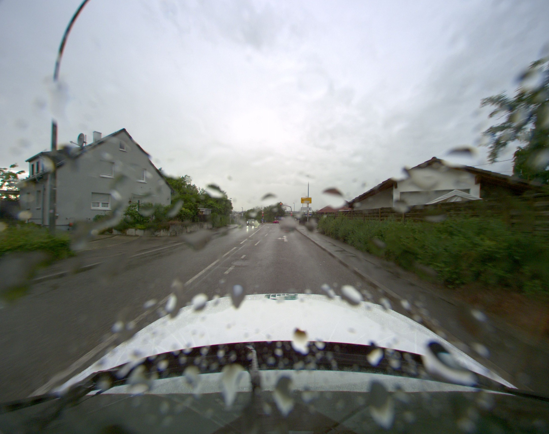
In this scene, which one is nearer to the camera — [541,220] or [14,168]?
[541,220]

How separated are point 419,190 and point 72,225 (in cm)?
2203

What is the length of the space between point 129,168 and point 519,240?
76.0ft

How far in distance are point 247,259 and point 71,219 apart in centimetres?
1604

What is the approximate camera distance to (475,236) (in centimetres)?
396

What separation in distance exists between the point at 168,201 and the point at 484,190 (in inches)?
1021

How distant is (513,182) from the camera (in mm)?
9984

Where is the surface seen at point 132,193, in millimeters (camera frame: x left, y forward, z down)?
(13110, 18410, -2001)

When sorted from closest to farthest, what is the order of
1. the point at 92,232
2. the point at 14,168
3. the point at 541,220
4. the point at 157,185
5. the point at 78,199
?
the point at 541,220 < the point at 92,232 < the point at 78,199 < the point at 157,185 < the point at 14,168

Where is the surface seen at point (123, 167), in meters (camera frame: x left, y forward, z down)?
(13.42, 17.77, -4.08)

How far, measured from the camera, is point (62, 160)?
16.4m

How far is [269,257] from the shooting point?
25.6 ft

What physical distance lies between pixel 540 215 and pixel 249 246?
9506 mm

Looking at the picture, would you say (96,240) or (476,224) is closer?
(476,224)

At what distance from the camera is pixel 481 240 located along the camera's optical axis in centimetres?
355

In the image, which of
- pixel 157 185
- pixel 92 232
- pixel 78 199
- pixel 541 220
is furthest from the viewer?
pixel 157 185

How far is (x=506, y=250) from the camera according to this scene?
3.34 m

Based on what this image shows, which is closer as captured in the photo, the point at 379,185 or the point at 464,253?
the point at 464,253

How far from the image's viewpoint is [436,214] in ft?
21.2

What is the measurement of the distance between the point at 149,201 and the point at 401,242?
2103 cm

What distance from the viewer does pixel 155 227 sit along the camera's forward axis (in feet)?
48.4

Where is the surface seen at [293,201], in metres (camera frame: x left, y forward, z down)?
(-2.40, 31.74, -2.16)

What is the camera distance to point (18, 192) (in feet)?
62.6
